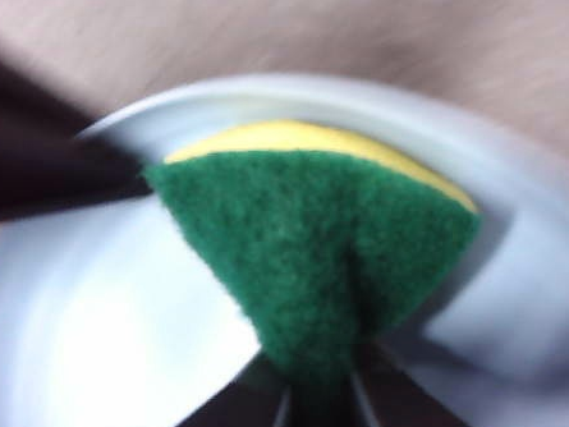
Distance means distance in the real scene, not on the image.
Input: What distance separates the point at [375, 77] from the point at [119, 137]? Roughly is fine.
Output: About 0.20 m.
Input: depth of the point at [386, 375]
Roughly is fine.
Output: The point at [386, 375] sits about 0.10 m away.
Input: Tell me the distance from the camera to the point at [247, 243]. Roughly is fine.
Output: Approximately 0.11 m.
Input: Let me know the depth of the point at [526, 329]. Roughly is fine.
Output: The camera is 0.16 m from the point at [526, 329].
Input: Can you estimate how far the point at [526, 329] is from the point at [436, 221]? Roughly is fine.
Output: approx 0.06 m
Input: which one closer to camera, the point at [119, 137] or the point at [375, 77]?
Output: The point at [119, 137] is the nearer one.
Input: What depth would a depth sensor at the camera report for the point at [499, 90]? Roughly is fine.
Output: 0.31 m or so.
